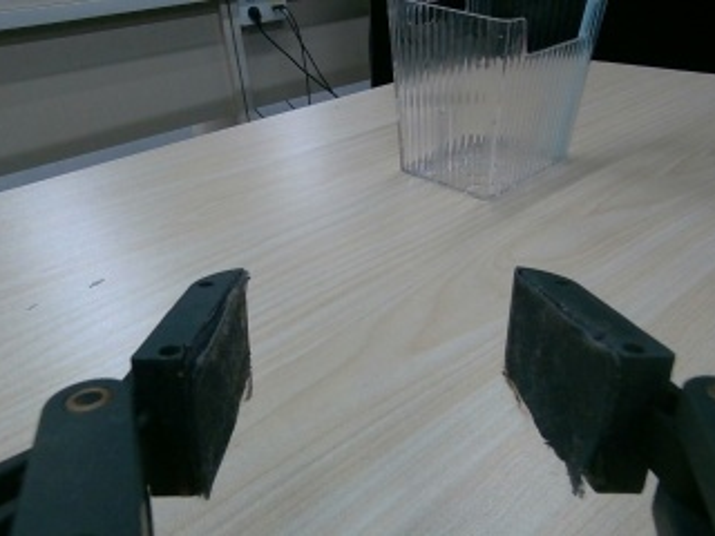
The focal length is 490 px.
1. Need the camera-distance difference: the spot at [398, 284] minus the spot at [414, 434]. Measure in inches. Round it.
3
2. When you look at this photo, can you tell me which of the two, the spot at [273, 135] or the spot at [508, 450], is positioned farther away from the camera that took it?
spot at [273, 135]
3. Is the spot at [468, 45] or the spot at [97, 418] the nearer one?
spot at [97, 418]
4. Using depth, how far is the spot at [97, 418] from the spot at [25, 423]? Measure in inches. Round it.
6
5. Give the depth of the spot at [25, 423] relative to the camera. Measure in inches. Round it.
7
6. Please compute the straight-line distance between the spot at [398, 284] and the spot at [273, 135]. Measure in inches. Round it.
10
